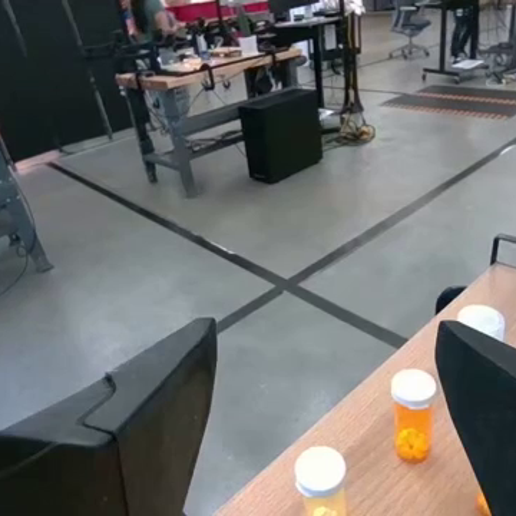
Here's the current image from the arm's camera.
Query: After a 90-degree clockwise rotation of the image, is the white cap at [321, 463] positioned above or below the orange medicine bottle at [413, 386]?
Result: above
Query: After rotating the frame by 180°, which direction from the white cap at [321, 463], left or right, would you look to find the orange medicine bottle at [413, 386]?
Result: left
